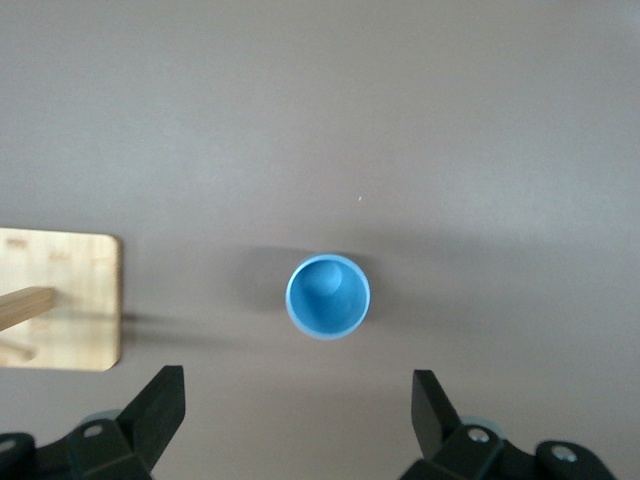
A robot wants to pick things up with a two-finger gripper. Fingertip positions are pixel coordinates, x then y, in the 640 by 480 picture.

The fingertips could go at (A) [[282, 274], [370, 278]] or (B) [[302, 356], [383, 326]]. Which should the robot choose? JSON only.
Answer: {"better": "A", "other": "slips"}

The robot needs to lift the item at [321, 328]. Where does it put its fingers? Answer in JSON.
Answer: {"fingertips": [[283, 305], [368, 276]]}

